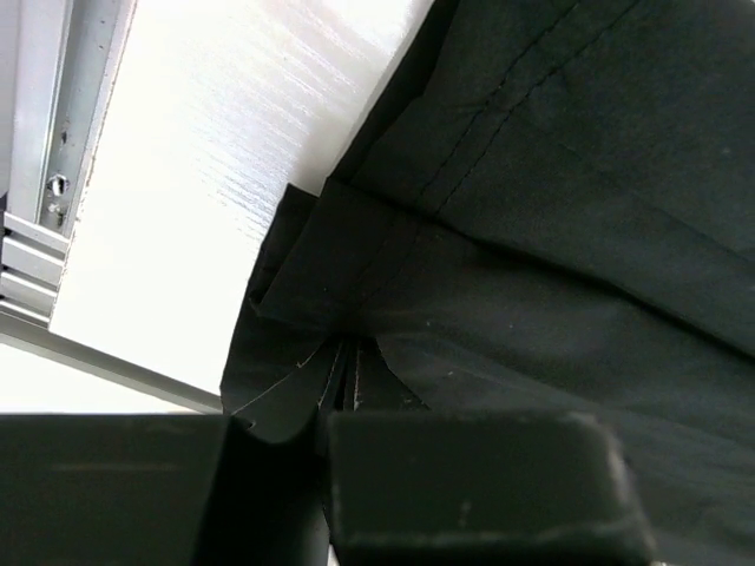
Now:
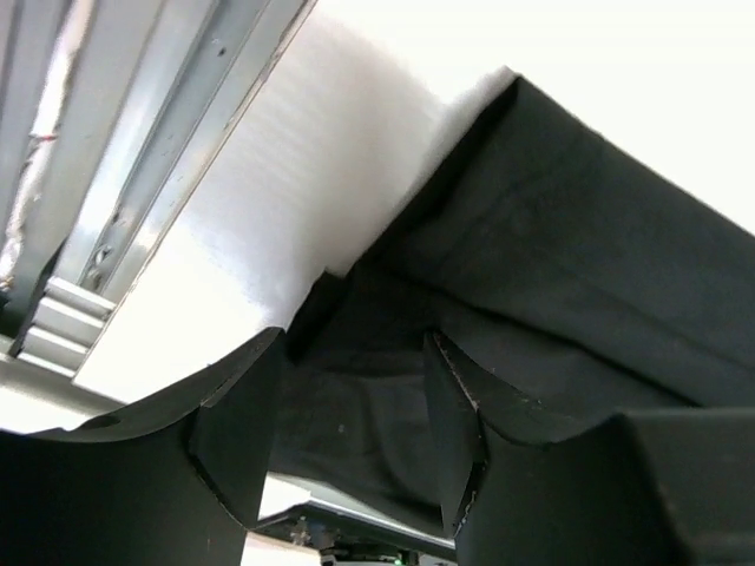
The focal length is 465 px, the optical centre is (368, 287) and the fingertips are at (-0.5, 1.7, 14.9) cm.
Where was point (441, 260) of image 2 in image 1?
[436, 171]
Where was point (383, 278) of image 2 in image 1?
[362, 200]
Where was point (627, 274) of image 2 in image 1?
[696, 180]
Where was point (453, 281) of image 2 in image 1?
[452, 204]
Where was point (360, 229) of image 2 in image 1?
[340, 125]
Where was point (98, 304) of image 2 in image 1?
[56, 242]
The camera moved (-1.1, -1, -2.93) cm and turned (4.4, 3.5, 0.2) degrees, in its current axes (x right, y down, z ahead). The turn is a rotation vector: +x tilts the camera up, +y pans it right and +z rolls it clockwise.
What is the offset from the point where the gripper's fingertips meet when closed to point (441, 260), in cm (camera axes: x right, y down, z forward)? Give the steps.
Same point in image 1: (436, 171)
Lens distortion: small
Without the rotation = (436, 171) rotated by (-4.4, -3.5, -0.2) degrees = (406, 209)
Shift in y = 209 - 260 = -51 px
Pixels from centre = 209 - 287 = -78 px
Depth = (focal length * move down - pixels from centre * move ahead) / shift = (465 * (-1) - (-78) * (-2.93)) / (-51) = (-465 - 228.54) / (-51) = -693.54 / (-51) = 13.6 cm
Right of the camera = (x - centre x) * depth / focal length = (441 - 368) * 13.6 / 465 = 2.1 cm
Down from the camera = (y - centre y) * depth / focal length = (260 - 287) * 13.6 / 465 = -0.8 cm
Offset = (right, down, depth) - fingertips = (2.1, -0.8, 13.6) - (-0.5, 1.7, 14.9) = (2.6, -2.5, -1.3) cm
Between the fingers? no
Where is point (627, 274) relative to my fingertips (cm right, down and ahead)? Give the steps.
Same point in image 1: (696, 180)
Lens distortion: small
Without the rotation = (696, 180) rotated by (-4.4, -3.5, -0.2) degrees = (651, 219)
Shift in y = 219 - 274 = -55 px
Pixels from centre = 219 - 287 = -68 px
Depth = (focal length * move down - pixels from centre * move ahead) / shift = (465 * (-1) - (-68) * (-2.93)) / (-55) = (-465 - 199.24) / (-55) = -664.24 / (-55) = 12.1 cm
Right of the camera = (x - centre x) * depth / focal length = (627 - 368) * 12.1 / 465 = 6.7 cm
Down from the camera = (y - centre y) * depth / focal length = (274 - 287) * 12.1 / 465 = -0.3 cm
Offset = (right, down, depth) - fingertips = (6.7, -0.3, 12.1) - (-0.5, 1.7, 14.9) = (7.2, -2.0, -2.8) cm
Between the fingers? no
